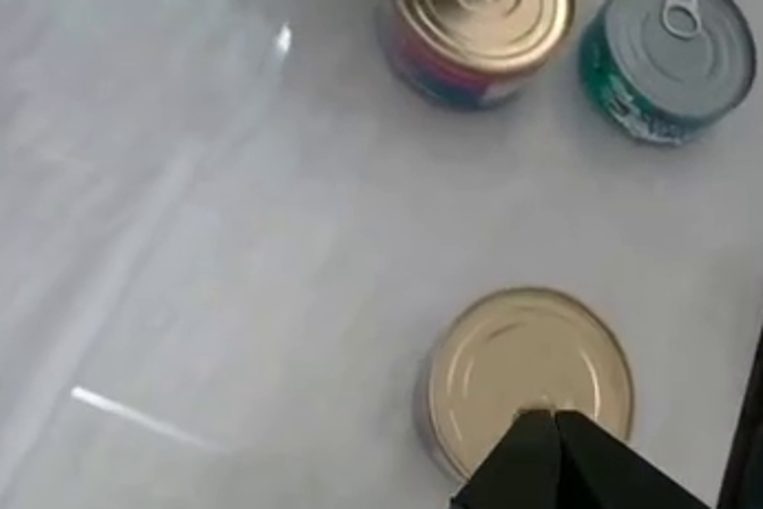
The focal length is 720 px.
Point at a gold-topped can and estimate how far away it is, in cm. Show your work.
Pixel: (478, 7)
Opposite edges: (381, 13), (573, 13)
Span in the image = 573 - 381 = 192 px
Actual span: about 8.8 cm
Depth = focal length * actual span / span in the image = 720 * 8.8 / 192 = 33.0 cm
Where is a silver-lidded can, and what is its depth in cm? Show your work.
Pixel: (671, 47)
Opposite edges: (606, 3), (731, 109)
Span in the image = sqrt((731 - 606)^2 + (109 - 3)^2) = 164 px
Actual span: about 8.2 cm
Depth = focal length * actual span / span in the image = 720 * 8.2 / 164 = 36.0 cm
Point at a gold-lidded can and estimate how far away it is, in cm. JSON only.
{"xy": [527, 357], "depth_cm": 28.7}
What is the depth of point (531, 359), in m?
0.29
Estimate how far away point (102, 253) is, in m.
0.29
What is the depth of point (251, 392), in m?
0.29
